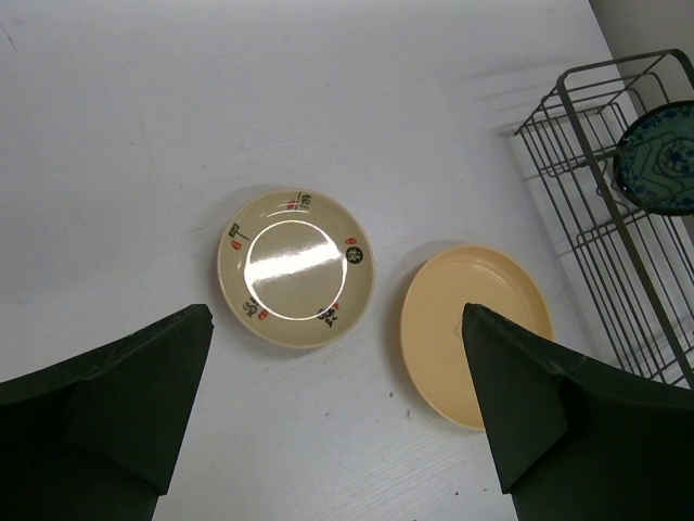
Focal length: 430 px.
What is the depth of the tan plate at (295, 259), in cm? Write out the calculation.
True size ≈ 14.5 cm
Edges: (296, 190), (296, 346)
Size in pixels = 346 - 190 = 156 px
Depth = focal length · true size / size in pixels = 430 · 14.5 / 156 = 40.0 cm
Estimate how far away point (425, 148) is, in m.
0.50
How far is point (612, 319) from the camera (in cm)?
55.4
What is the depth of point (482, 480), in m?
0.45
